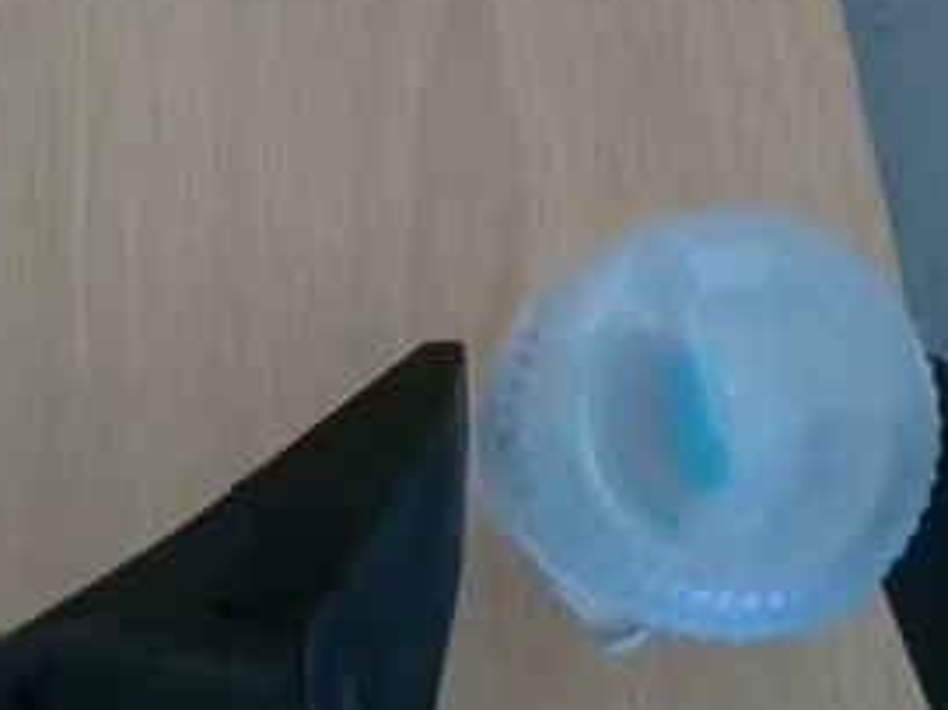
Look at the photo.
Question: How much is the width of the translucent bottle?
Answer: About 34 millimetres.

